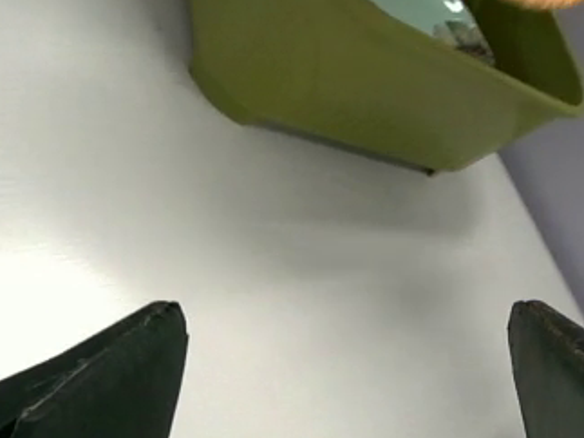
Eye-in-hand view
### What lateral offset separates the plastic bin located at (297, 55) from the gripper's fingertips in m? Number only. Use signs: + is left.
0.046

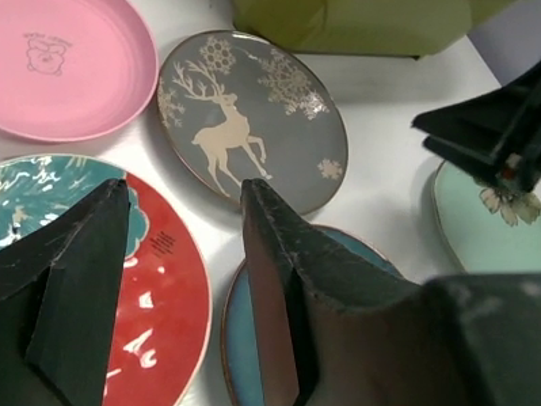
### What lateral offset separates the teal plate located at (240, 359) from the gripper's fingertips in m? Number only. Count left as positive.
-0.034

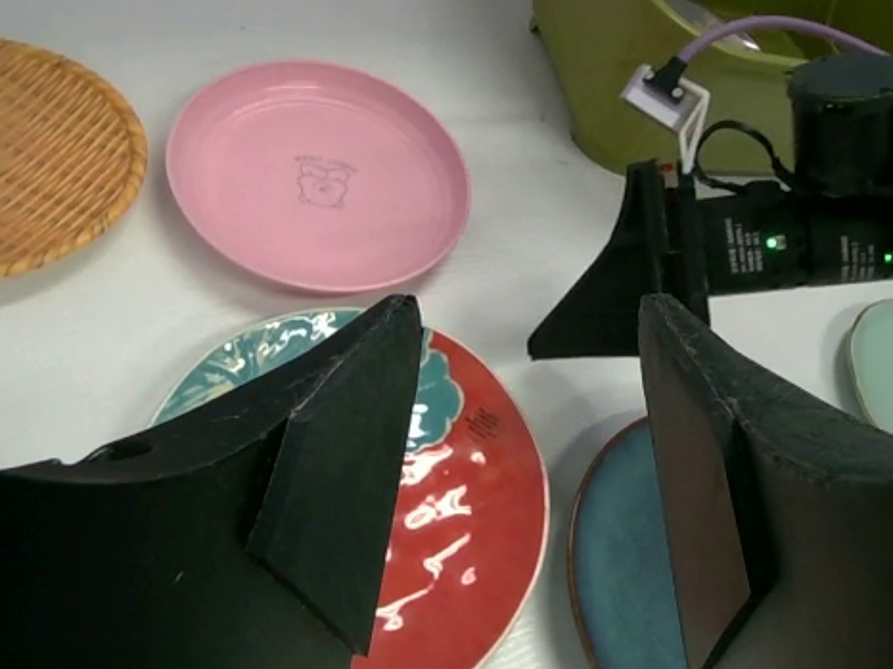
### What lateral offset separates the dark teal plate located at (619, 574) from the gripper's fingertips in m? Number only. Use signs: + is left.
-0.043

